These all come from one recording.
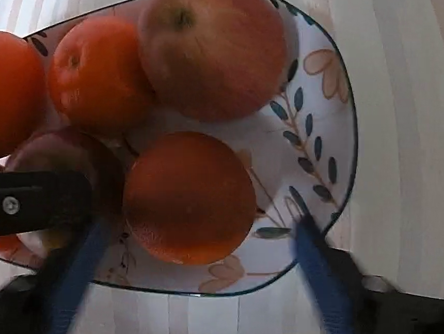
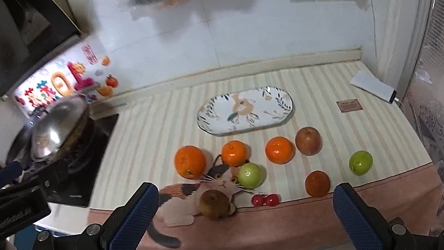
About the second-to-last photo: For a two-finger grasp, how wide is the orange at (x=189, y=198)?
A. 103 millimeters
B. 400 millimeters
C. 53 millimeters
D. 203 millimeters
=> C
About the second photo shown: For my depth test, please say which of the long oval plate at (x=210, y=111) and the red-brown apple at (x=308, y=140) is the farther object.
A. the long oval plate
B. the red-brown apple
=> A
